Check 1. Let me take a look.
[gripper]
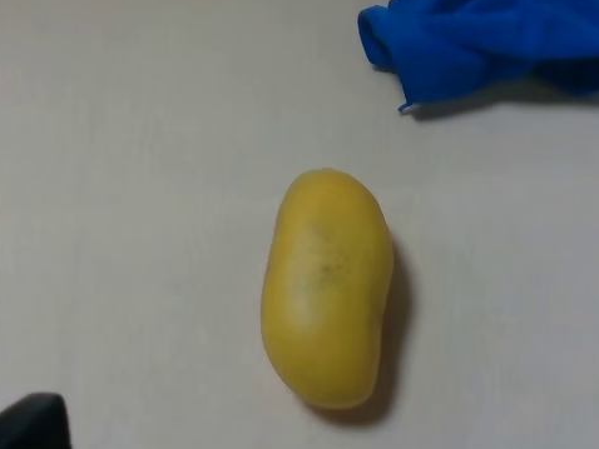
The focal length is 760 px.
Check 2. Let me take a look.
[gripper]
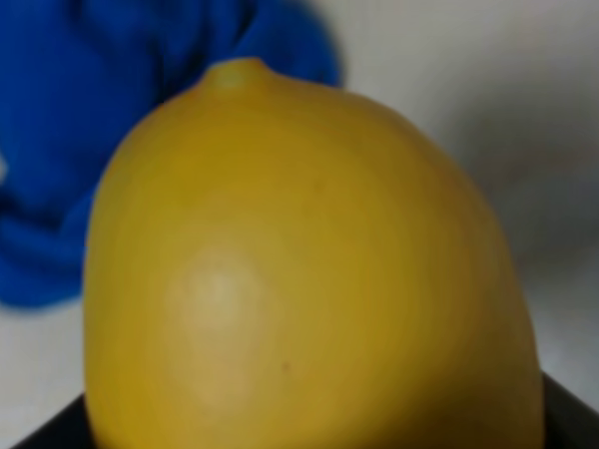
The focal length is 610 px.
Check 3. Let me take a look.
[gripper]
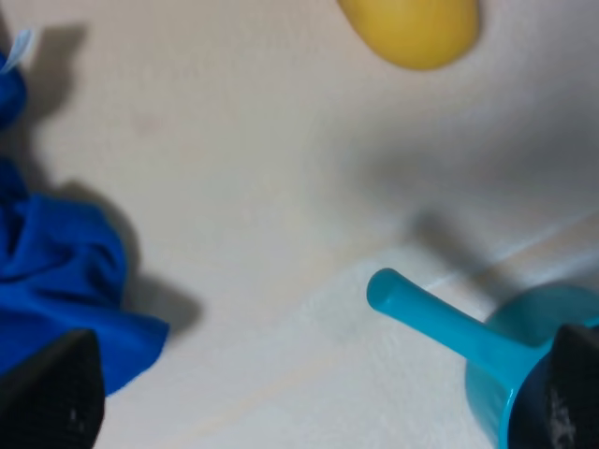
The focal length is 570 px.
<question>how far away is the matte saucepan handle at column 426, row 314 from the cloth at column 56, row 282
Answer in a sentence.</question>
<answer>The distance of the cloth at column 56, row 282 from the matte saucepan handle at column 426, row 314 is about 16 centimeters.</answer>
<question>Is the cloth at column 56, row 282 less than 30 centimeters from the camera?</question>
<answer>Yes</answer>
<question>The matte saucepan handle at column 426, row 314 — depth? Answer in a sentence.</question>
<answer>The image puts the matte saucepan handle at column 426, row 314 at a depth of 20 centimeters.</answer>
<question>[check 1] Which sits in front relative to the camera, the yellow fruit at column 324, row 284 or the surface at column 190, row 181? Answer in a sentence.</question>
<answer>Checking the yellow fruit at column 324, row 284 against the surface at column 190, row 181, the one with less depth is the yellow fruit at column 324, row 284.</answer>
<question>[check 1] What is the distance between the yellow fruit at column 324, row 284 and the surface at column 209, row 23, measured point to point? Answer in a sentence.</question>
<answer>From the yellow fruit at column 324, row 284 to the surface at column 209, row 23 it is 30 centimeters.</answer>
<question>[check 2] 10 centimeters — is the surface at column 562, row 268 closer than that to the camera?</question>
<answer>No</answer>
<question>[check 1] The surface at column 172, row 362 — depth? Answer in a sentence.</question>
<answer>Along the camera's viewing axis, the surface at column 172, row 362 is 40 centimeters out.</answer>
